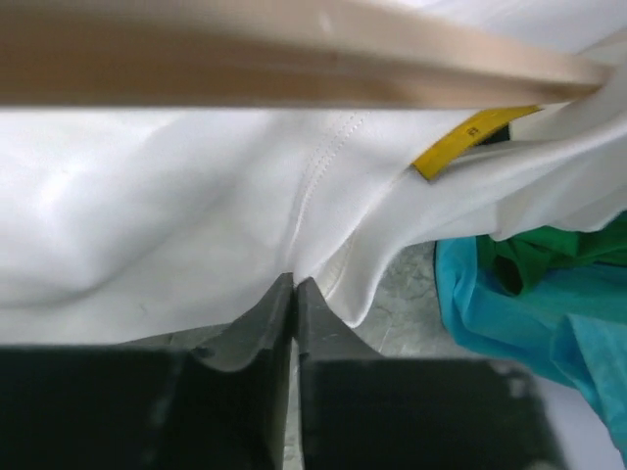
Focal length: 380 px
[request] How much further from the camera does the t-shirt near (177,216) appear to be than the spot at pixel (275,346)?
[reply] About 9.1 centimeters
[request] How much further from the camera does the spot at pixel (365,336) appear to be than the yellow label near (472,137)?
[reply] About 19.1 centimeters
[request] How much further from the camera does the spot at pixel (190,253) appear to be than the spot at pixel (21,196)?
[reply] About 3.7 centimeters
[request] How much further from the camera does the spot at pixel (166,280) appear to be than the spot at pixel (151,123)?
[reply] About 2.7 centimeters
